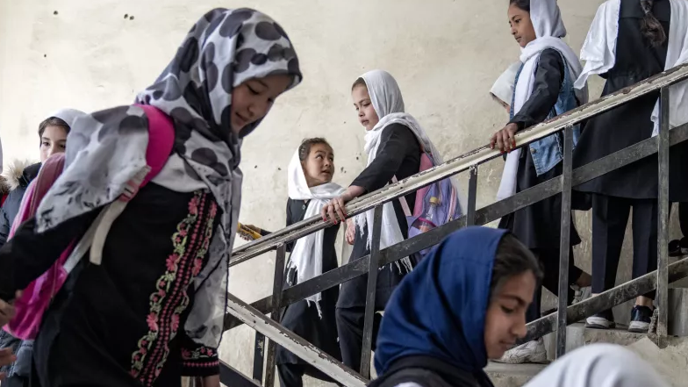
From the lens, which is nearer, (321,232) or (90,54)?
(321,232)

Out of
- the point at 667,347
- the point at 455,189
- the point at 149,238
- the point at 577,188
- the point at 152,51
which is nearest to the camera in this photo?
the point at 149,238

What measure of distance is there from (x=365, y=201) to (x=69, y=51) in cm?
418

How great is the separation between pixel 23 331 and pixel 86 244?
0.73 feet

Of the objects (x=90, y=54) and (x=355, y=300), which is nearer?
(x=355, y=300)

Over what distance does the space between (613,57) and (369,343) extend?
1.54 meters

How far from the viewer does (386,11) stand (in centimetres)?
597

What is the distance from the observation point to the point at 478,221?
3053 millimetres

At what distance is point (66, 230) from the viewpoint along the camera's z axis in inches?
65.9

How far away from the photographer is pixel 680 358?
271cm

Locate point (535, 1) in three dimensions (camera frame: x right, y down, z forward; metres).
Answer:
(0.84, -0.84, 3.83)

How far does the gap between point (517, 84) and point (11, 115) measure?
4.21 metres

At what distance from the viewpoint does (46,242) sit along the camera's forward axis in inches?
65.1

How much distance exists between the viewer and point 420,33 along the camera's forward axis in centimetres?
587

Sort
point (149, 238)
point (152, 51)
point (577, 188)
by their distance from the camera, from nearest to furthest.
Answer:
point (149, 238)
point (577, 188)
point (152, 51)

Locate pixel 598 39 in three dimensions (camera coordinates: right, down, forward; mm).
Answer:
(1038, -631, 3556)

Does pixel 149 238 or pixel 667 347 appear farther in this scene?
pixel 667 347

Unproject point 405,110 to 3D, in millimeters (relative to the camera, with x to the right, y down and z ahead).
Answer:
(412, -554, 5792)

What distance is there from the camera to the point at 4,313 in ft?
5.21

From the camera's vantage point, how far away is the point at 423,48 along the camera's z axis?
5844 millimetres

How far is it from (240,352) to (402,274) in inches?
95.4

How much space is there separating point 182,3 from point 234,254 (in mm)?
3874

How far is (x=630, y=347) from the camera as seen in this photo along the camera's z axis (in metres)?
2.76
